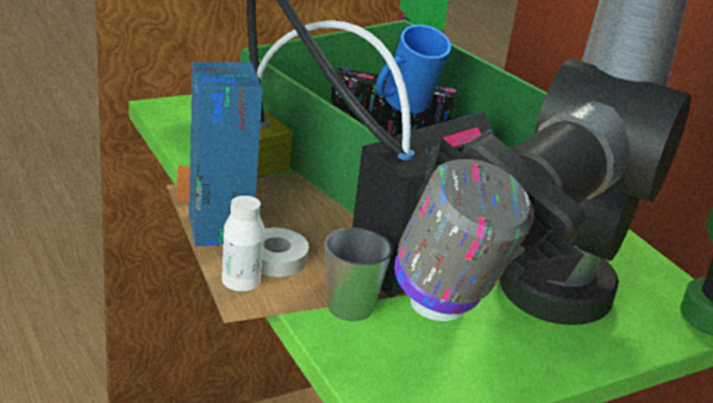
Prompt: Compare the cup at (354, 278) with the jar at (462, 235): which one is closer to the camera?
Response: the jar

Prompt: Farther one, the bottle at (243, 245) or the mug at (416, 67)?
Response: the mug

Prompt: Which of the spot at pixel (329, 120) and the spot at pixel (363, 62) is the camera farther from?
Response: the spot at pixel (363, 62)

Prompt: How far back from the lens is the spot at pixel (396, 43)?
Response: 4.9 ft

